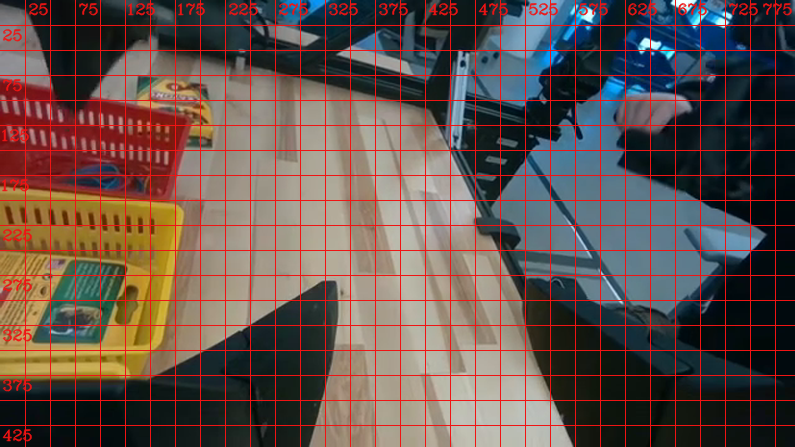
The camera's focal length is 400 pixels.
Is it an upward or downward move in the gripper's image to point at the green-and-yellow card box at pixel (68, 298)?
down
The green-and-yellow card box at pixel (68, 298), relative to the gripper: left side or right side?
left
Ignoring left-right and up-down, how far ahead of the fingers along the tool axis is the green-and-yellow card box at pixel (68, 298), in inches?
4.9 in
